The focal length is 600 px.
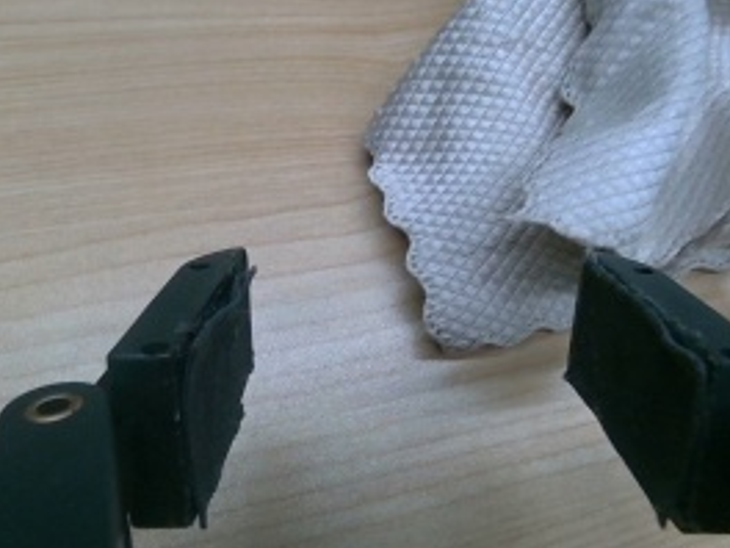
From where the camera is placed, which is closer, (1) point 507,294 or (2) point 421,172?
(1) point 507,294

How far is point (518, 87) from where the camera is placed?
160mm

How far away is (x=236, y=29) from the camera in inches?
7.46

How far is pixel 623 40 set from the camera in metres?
0.16

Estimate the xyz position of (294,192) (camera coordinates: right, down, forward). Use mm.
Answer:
(-19, -22, 157)

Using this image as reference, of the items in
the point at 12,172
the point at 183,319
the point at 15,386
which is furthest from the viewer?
the point at 12,172

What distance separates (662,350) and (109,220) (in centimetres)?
12.7

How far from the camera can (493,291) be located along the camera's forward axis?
13.6 centimetres

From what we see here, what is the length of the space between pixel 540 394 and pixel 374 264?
48 mm

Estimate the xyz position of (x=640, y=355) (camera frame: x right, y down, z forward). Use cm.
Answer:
(3.7, 1.1, 8.2)

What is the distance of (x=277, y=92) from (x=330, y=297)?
0.230 ft

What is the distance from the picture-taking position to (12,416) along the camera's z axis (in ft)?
0.21

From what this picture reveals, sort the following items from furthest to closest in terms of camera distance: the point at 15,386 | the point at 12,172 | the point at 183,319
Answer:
the point at 12,172 > the point at 15,386 > the point at 183,319

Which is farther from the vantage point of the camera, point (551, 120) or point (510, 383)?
point (551, 120)

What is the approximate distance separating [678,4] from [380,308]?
110 mm

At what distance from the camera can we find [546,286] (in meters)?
0.13

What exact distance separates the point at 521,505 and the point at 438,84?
0.347 feet

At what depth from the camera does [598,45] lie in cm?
15.9

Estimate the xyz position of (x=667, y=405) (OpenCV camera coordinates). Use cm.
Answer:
(3.8, 1.7, 7.6)

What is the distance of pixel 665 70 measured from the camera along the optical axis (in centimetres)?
14.8

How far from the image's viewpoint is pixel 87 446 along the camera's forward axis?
0.196 ft

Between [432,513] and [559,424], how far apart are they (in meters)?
0.03

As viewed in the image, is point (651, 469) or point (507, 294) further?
point (507, 294)
